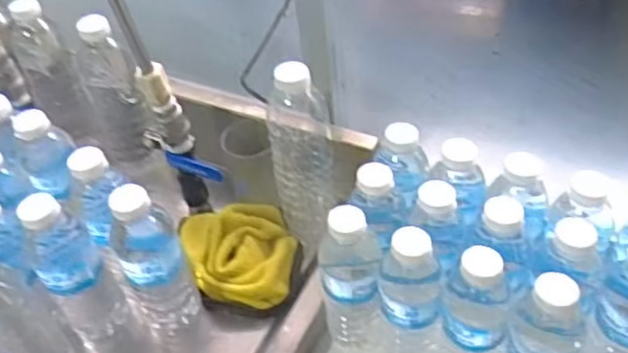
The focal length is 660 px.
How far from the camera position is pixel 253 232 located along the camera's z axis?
702 millimetres

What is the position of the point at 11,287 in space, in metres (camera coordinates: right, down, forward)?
(-0.263, 0.096, 0.566)

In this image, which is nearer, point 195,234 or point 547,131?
point 547,131

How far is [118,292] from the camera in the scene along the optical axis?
64.0 centimetres

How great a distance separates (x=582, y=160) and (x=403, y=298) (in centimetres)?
20.5

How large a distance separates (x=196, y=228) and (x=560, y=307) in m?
0.377

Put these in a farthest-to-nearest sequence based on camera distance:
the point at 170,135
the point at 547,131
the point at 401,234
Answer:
the point at 170,135, the point at 547,131, the point at 401,234

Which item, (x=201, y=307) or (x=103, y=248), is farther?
(x=201, y=307)

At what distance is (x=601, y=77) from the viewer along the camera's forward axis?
0.566m

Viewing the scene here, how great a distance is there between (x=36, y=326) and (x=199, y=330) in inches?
6.01

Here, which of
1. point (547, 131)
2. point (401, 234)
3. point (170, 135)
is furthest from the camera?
point (170, 135)

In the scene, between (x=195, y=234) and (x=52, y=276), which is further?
(x=195, y=234)

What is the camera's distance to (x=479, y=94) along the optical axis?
62.1 cm

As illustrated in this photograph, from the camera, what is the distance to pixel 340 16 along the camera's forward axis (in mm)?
653

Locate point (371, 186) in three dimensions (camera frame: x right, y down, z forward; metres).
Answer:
(0.052, 0.009, 0.598)

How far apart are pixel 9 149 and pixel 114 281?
0.621 feet

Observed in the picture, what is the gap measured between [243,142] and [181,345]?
0.222 meters

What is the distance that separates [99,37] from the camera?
67.9cm

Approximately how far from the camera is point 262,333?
2.118ft

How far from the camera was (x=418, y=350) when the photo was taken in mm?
660

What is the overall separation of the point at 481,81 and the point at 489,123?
0.136ft

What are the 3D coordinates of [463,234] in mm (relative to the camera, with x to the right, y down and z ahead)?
(132, 51, 584)

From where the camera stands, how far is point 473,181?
62.1 centimetres
